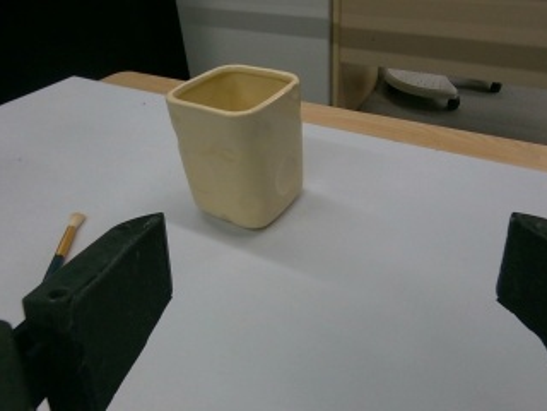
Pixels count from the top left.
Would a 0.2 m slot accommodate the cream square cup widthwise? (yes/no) yes
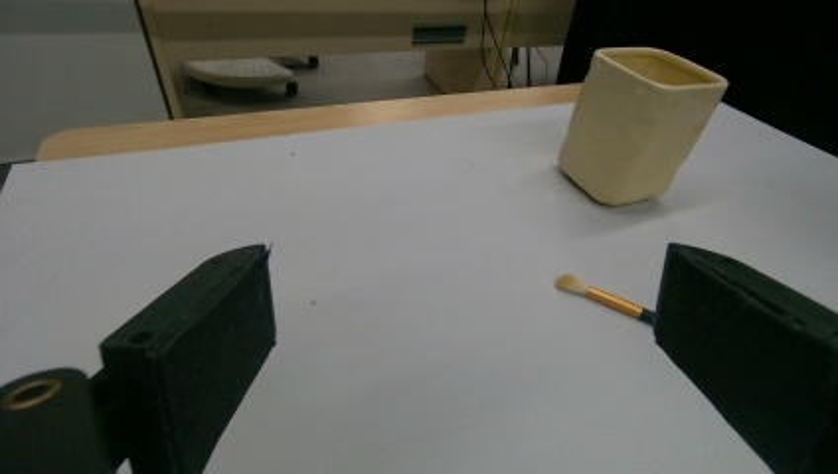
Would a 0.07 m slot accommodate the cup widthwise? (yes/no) no
